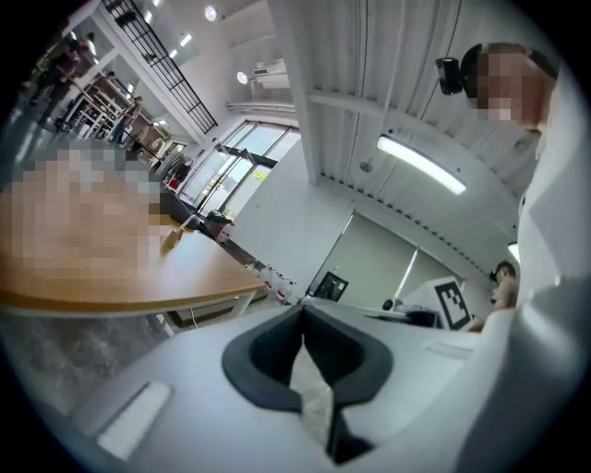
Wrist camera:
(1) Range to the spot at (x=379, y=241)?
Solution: The depth at the spot at (x=379, y=241) is 10 ft.
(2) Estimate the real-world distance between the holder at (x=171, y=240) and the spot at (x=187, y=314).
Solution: The spot at (x=187, y=314) lies at a distance from the holder at (x=171, y=240) of about 3 ft.
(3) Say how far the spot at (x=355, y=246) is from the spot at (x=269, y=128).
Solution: A straight line from the spot at (x=355, y=246) to the spot at (x=269, y=128) would be 17 ft long.
